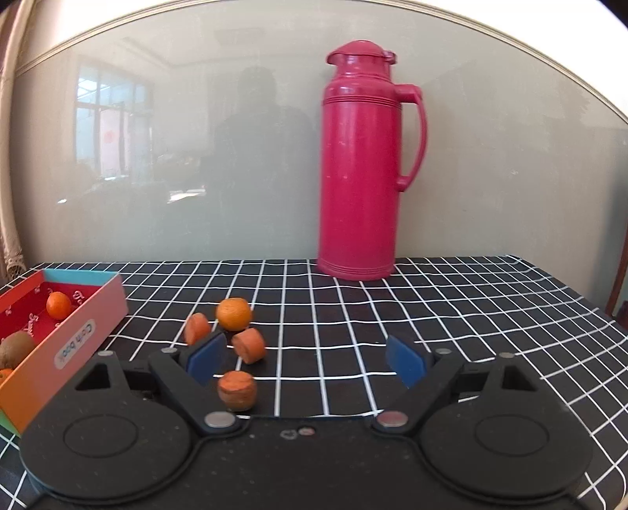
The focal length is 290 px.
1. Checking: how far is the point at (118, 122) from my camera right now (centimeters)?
45.2 centimeters
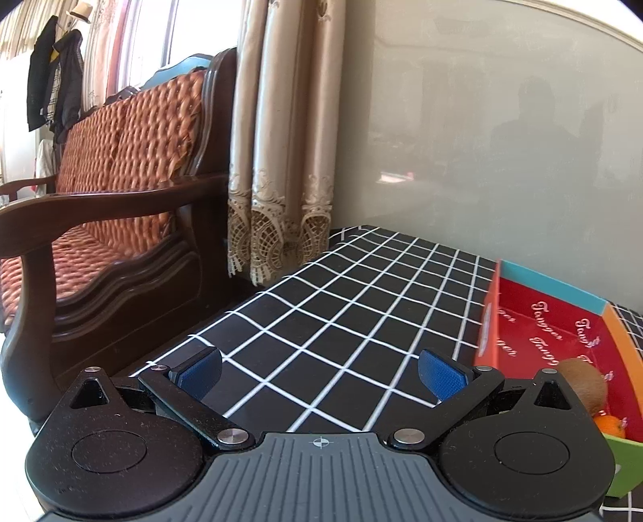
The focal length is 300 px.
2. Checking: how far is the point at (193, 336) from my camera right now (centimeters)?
23.5 centimeters
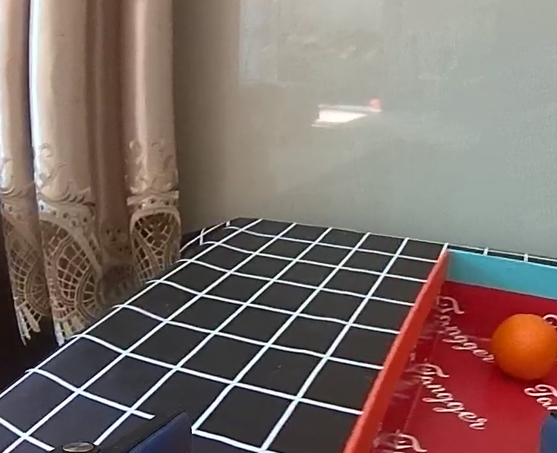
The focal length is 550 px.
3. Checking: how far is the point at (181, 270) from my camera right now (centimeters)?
45.3 centimeters
